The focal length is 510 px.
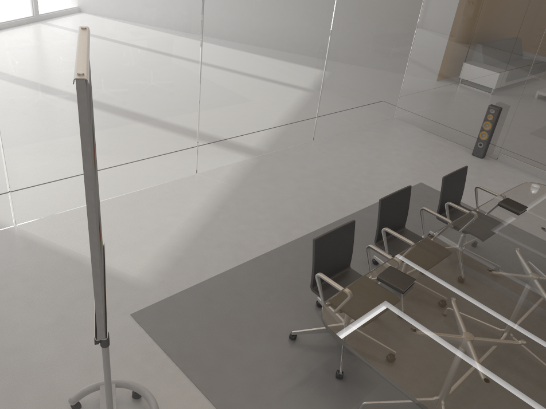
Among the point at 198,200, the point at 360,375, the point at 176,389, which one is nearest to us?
the point at 176,389

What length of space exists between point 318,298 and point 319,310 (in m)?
0.09

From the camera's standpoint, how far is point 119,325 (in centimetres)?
350

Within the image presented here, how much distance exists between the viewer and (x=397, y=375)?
244 cm

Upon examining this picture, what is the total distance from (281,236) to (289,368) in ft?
5.10

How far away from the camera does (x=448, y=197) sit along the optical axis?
445 centimetres

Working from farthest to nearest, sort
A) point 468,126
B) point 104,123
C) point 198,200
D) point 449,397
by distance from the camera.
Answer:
point 468,126 → point 198,200 → point 104,123 → point 449,397

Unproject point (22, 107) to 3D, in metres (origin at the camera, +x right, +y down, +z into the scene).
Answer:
(-1.94, -0.75, 3.96)

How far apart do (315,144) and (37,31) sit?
3.69 m

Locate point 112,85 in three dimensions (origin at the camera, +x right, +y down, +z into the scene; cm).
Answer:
(-138, -102, 440)

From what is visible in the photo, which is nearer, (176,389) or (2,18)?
(176,389)

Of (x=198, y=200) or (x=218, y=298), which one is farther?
(x=198, y=200)

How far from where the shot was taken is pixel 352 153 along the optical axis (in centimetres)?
650

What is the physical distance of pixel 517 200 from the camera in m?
4.23

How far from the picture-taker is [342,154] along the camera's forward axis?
645 cm

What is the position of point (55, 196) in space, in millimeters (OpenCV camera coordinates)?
(-1913, -73, 4492)

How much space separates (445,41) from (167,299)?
17.6 ft

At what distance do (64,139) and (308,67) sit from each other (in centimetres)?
297

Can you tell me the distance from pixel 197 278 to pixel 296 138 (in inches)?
117

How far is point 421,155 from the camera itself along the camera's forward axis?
6.71 m

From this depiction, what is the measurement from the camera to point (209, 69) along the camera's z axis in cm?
503

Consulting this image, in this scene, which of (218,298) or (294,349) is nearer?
(294,349)

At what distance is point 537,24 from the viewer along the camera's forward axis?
239 inches
